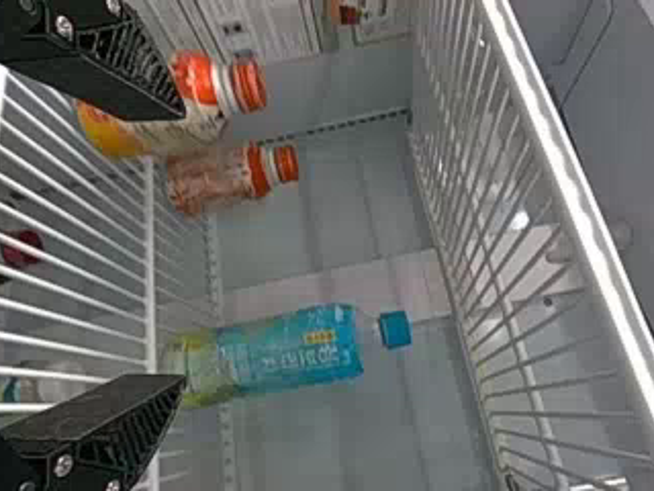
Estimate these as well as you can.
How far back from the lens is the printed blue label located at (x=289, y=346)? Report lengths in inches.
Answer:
14.0 in
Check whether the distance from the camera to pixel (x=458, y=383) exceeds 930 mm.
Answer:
nope
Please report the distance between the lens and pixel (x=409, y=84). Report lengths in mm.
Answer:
539 mm
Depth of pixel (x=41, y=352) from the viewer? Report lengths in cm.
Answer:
56.4 cm
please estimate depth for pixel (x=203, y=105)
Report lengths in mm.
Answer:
317 mm
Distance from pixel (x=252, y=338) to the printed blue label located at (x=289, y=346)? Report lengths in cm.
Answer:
3.2 cm
